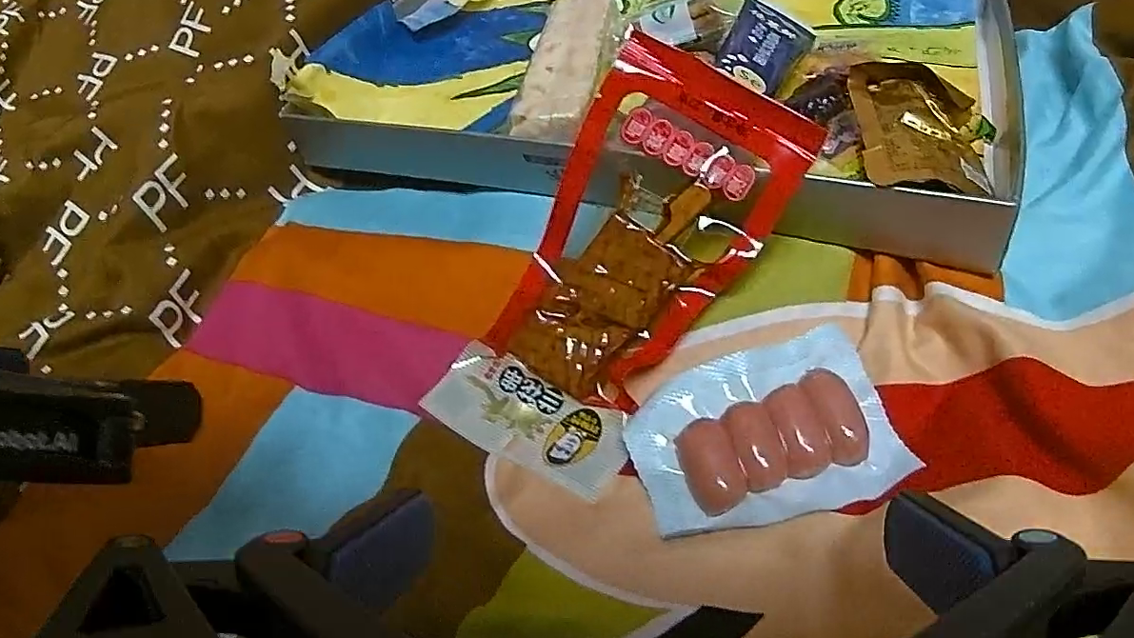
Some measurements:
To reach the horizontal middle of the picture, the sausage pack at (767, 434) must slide left.
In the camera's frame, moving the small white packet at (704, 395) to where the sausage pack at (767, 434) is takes 20 mm to the right, 11 mm down and 12 mm back.
